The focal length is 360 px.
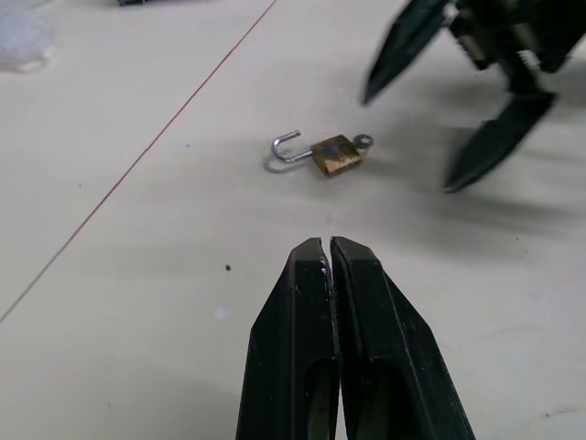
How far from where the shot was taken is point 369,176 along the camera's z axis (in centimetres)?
21.1

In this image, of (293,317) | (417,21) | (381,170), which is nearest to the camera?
(293,317)

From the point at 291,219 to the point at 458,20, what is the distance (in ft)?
0.446

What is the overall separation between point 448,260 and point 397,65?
9.8 cm

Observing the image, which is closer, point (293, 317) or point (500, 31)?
point (293, 317)

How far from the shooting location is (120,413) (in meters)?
0.136

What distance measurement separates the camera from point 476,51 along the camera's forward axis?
19.4 cm

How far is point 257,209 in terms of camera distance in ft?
0.662

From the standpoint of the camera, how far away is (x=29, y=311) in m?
0.177

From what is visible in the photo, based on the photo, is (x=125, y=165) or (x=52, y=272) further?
(x=125, y=165)

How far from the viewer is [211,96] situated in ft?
0.899

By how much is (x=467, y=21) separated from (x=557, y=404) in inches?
6.97

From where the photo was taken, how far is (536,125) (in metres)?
0.183

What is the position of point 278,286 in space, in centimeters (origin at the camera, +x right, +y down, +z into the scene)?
(-0.3, 1.3, 7.3)

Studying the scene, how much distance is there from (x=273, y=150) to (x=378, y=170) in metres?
0.067

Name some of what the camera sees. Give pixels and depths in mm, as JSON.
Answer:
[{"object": "small golden-brass padlock", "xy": [335, 153], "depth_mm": 216}, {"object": "tiny silvery key", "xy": [363, 142], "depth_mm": 227}]

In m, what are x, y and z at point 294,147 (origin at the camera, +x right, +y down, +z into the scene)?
(0.001, -0.048, 0.230)

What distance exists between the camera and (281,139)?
234 millimetres
